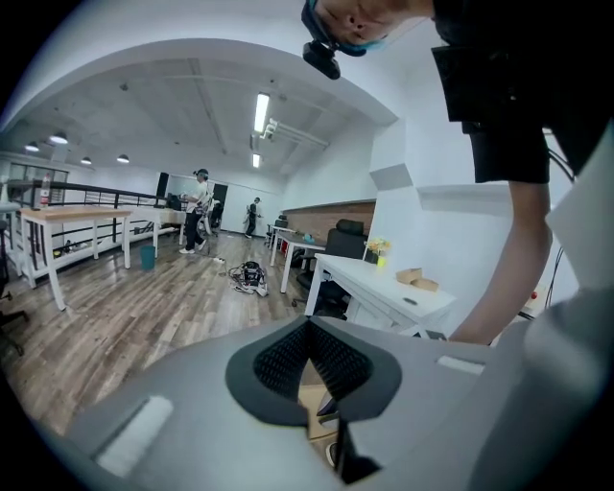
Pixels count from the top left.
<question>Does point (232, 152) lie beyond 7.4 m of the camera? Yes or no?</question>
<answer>No</answer>
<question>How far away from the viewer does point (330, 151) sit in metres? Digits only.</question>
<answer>2.57</answer>
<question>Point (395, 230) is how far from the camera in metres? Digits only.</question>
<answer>1.12</answer>
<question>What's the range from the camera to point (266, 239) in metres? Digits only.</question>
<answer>5.46</answer>
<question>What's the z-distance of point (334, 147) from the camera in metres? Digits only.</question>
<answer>2.46</answer>
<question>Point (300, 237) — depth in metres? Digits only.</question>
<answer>2.15</answer>
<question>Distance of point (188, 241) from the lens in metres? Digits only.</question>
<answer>2.31</answer>
